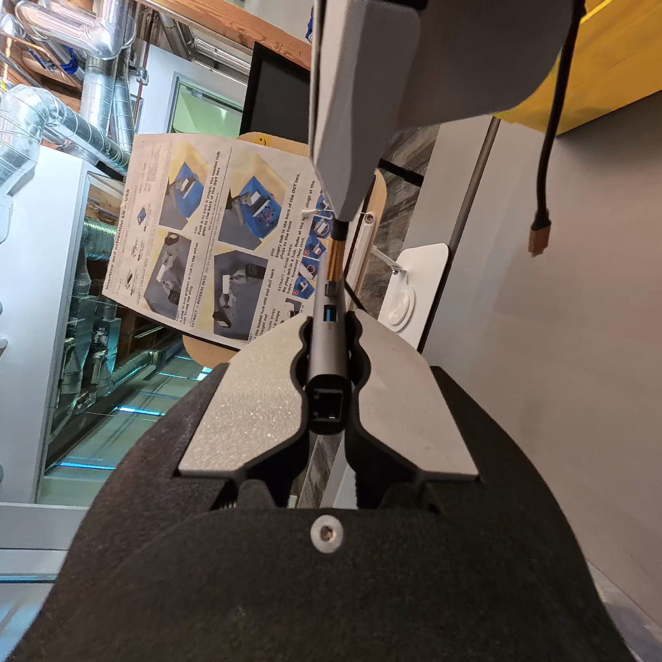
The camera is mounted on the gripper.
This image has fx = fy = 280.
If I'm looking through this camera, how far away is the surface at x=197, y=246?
Close to 41.7 cm.
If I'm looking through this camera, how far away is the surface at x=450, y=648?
Close to 3.8 cm.
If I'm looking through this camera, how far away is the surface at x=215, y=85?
Close to 335.4 cm.
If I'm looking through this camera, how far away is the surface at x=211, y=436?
Close to 7.0 cm.
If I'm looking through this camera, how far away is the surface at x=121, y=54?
Close to 269.0 cm.
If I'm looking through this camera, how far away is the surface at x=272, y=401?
Close to 8.0 cm.
